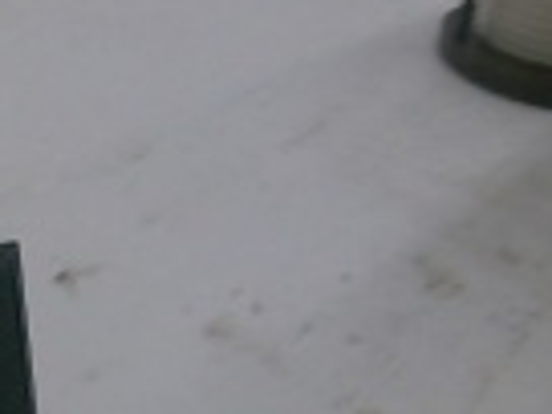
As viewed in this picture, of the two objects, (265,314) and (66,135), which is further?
(66,135)

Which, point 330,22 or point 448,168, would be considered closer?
point 448,168

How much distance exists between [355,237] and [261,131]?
7.7 cm

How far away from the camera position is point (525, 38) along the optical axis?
40.9cm

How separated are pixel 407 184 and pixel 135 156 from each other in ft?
0.333

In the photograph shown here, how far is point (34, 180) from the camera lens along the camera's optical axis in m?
0.310

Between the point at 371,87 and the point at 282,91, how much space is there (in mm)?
42

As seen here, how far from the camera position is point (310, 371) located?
24.1 cm

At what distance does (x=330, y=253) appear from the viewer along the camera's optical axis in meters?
0.290

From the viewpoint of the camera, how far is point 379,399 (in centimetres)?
23.3

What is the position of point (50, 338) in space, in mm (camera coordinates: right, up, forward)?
(-62, -37, 243)

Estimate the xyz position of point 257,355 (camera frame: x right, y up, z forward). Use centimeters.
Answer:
(-0.5, -4.2, 24.5)

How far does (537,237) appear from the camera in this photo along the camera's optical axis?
30.9cm

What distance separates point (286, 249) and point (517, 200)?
97 millimetres

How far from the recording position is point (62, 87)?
373 millimetres

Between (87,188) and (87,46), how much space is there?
0.122 m

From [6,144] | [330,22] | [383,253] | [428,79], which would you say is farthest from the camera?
[330,22]

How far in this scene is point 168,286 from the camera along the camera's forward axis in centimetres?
26.7

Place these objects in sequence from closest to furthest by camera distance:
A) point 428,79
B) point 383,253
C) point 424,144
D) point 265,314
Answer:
point 265,314
point 383,253
point 424,144
point 428,79

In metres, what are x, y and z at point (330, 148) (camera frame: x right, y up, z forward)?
(0.022, 0.022, 0.350)

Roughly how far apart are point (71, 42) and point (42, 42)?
0.013 m

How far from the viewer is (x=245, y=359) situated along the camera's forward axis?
0.242 meters

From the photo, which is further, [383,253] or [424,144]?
[424,144]
